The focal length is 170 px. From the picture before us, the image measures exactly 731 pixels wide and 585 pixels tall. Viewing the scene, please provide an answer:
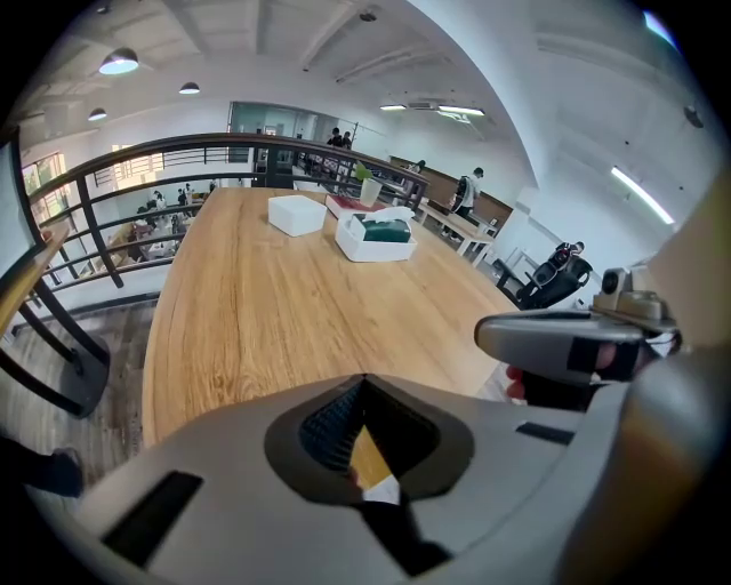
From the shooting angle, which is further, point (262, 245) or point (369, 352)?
point (262, 245)

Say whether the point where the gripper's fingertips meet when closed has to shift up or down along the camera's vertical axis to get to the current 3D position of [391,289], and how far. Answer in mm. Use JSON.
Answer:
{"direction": "up", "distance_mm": 56}

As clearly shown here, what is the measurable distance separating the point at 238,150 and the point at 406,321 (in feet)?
17.800

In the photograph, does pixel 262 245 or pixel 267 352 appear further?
pixel 262 245

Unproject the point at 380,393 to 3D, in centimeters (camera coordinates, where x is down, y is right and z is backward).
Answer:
(5.6, 0.8, -8.6)

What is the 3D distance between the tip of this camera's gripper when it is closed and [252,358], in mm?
176

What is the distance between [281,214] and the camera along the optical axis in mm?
403

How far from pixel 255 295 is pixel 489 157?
228.25 inches

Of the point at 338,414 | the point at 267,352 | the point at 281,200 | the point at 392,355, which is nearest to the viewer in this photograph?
the point at 338,414

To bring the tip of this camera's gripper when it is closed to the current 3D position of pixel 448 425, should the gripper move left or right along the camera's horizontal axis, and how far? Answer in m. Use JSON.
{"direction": "right", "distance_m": 0.022}

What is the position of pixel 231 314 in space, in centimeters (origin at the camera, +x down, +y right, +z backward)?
(3.6, -20.2, -22.0)

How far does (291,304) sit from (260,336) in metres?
0.074

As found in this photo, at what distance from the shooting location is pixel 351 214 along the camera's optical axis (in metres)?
0.594

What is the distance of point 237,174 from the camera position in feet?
2.446

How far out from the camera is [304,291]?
0.987 feet

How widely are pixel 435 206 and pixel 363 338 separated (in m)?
1.985

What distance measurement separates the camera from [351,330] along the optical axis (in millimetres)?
274

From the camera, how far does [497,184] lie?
11.188 feet

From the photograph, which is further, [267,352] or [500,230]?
[500,230]

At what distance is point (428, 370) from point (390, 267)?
276mm

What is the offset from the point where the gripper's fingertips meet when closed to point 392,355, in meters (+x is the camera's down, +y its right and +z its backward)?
(0.050, 0.034, -0.153)

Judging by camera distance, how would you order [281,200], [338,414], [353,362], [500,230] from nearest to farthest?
[338,414]
[353,362]
[281,200]
[500,230]

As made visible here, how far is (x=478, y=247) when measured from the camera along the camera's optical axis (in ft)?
11.780

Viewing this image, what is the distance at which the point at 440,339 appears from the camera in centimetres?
32.0

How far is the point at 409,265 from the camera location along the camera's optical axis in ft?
1.643

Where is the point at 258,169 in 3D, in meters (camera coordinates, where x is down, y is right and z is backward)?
(-3.285, -2.891, -3.659)

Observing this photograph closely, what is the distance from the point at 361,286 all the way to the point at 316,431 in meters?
0.310
